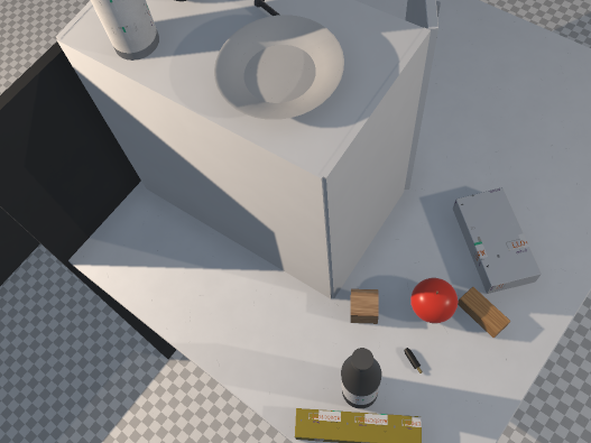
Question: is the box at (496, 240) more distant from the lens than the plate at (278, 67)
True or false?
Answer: True.

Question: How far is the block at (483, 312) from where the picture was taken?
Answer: Close to 1.093 meters.

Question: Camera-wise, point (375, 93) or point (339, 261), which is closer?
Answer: Point (375, 93) is nearer.

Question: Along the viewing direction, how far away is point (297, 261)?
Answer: 1.083 meters from the camera.

